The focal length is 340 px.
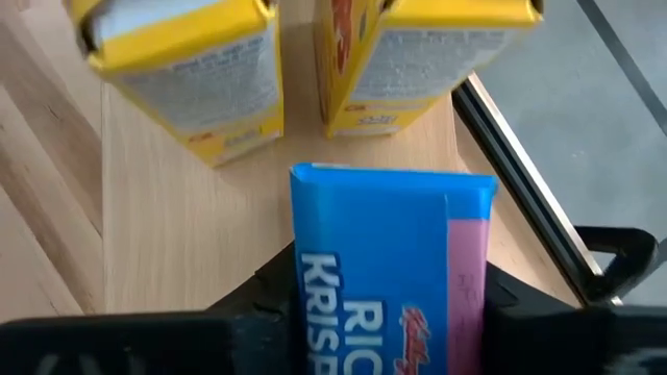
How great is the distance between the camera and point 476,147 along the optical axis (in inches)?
14.08

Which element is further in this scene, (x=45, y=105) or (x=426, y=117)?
(x=45, y=105)

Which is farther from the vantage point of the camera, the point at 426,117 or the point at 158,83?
the point at 426,117

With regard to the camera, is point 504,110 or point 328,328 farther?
point 504,110

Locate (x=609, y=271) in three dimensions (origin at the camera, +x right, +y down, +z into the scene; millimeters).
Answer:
(270, 84, 337)

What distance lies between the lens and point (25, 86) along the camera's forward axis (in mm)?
302

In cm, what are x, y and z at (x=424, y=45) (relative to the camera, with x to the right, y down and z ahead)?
(2.2, -3.7, 8.7)

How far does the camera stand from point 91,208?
30.1cm

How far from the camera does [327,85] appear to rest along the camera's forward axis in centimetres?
15.7

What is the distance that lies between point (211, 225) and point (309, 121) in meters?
0.076

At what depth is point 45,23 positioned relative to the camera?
30.9cm

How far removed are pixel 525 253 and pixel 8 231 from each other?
49.0 cm

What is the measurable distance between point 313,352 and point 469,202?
0.040 m

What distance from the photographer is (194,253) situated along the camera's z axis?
17.1cm

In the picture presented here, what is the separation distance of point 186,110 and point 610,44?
1778mm

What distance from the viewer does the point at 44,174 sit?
29.8 centimetres

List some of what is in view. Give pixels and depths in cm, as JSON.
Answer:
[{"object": "blue cereal box", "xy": [379, 259], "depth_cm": 6.1}]

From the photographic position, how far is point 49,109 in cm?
30.3
